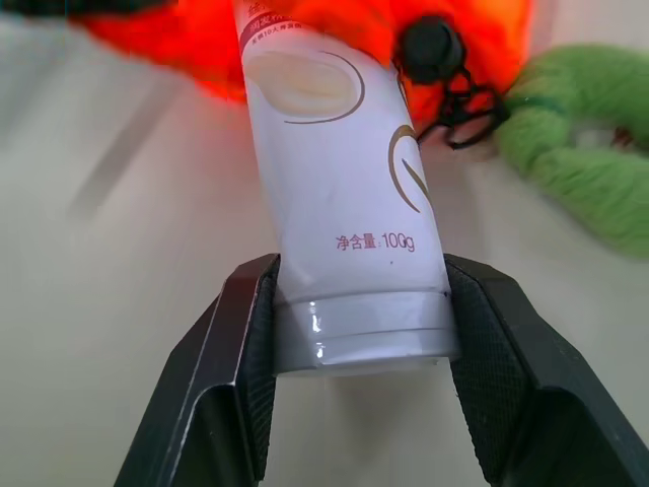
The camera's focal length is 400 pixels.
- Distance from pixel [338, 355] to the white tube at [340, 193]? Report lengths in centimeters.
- ~3.6 cm
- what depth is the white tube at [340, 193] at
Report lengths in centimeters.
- It's about 9.0 cm away.
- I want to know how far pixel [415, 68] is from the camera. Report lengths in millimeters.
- It's about 113 mm away.
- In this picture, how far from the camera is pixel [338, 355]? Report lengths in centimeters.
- Maybe 7.3 cm.
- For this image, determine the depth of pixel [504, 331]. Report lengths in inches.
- The depth is 2.6 in.
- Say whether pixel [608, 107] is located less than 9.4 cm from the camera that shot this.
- No
